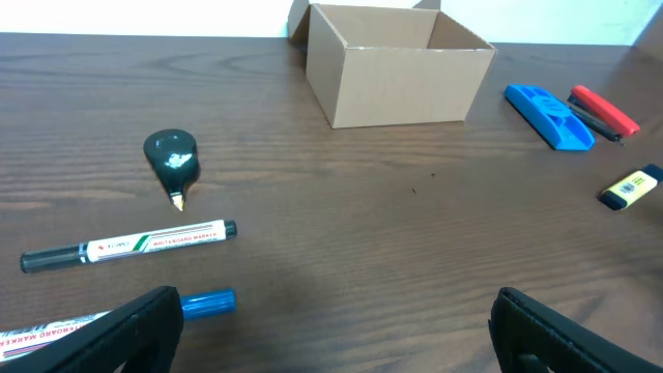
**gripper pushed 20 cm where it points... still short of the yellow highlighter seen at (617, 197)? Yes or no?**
yes

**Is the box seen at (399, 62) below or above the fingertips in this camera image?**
above

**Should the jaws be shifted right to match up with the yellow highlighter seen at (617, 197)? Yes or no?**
yes

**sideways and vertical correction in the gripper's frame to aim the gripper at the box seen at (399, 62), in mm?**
right: 69 mm, up: 34 mm

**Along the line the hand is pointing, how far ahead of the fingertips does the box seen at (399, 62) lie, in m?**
around 0.30 m

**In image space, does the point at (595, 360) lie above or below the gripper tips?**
below

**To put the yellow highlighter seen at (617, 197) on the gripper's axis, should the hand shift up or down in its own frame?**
down

